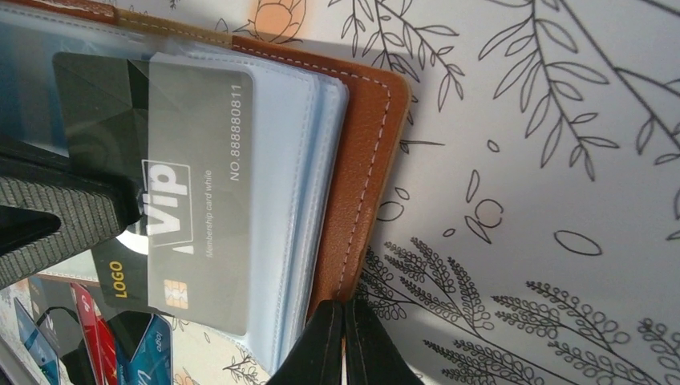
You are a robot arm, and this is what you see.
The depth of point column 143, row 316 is 17.0 centimeters.
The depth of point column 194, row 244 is 10.8 centimeters.
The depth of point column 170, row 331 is 15.9 centimeters.
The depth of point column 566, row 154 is 6.3 centimeters.
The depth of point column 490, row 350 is 7.8 centimeters.
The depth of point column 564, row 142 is 6.3 centimeters.
